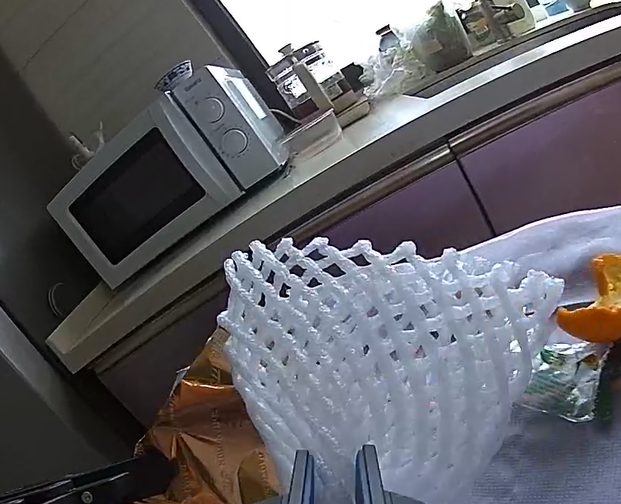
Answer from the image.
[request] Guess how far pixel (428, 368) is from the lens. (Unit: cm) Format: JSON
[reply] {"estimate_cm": 12.8}
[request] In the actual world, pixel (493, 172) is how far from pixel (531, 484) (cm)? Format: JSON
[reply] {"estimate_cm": 52.6}
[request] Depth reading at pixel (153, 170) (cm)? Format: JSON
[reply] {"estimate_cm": 85.3}
